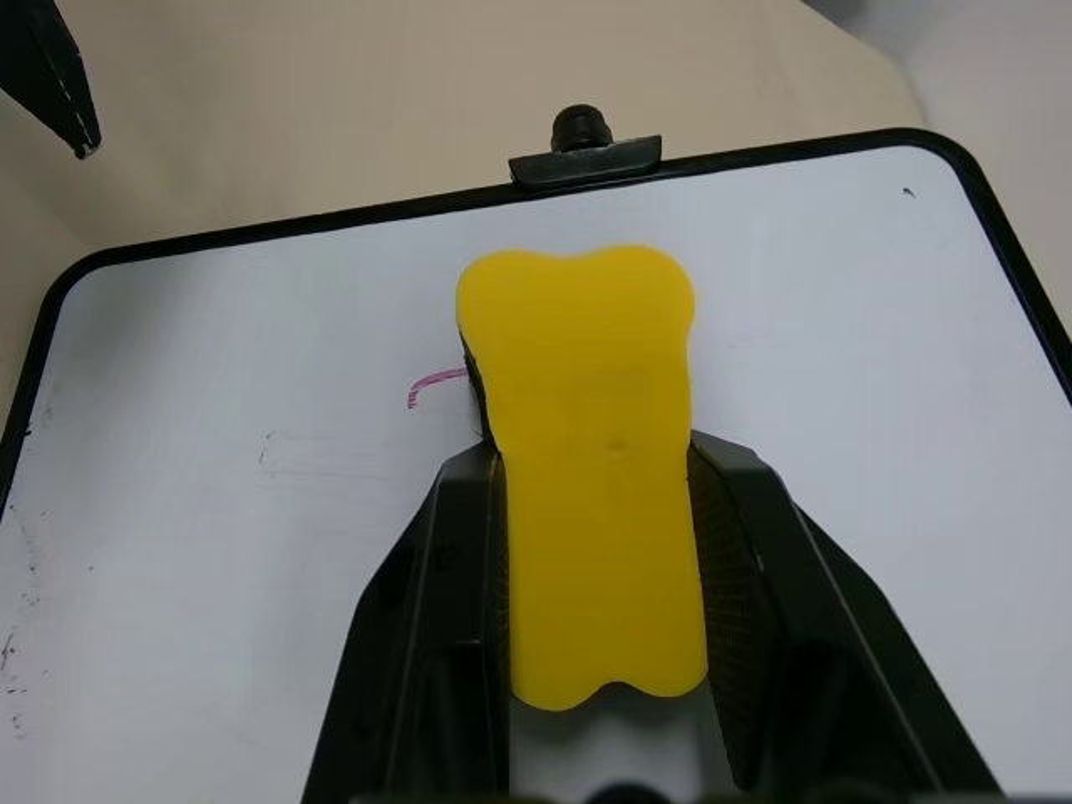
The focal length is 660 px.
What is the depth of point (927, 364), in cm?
11.2
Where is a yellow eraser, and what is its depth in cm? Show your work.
Location: (575, 339)
Edge pixels: (573, 259), (592, 692)
Size in the image = sqrt((592 - 573)^2 + (692 - 259)^2) = 433 px
True size: about 6.1 cm
Distance = focal length * true size / size in the image = 660 * 6.1 / 433 = 9.3 cm
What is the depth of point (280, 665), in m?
0.106
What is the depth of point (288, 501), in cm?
11.7
